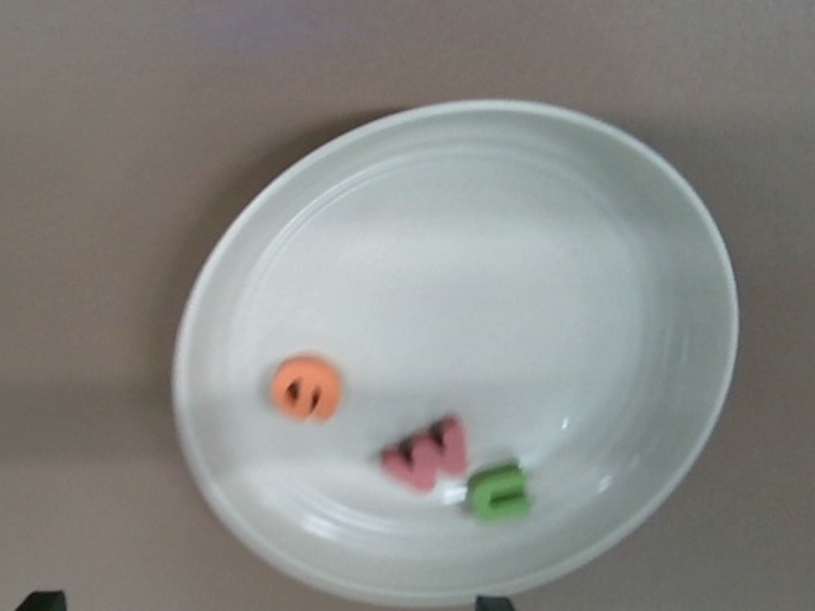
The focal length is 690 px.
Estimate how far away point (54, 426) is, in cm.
26.9
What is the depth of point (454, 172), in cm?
22.5
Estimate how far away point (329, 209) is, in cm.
22.9
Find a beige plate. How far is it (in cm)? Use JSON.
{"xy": [640, 217], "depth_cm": 22.9}
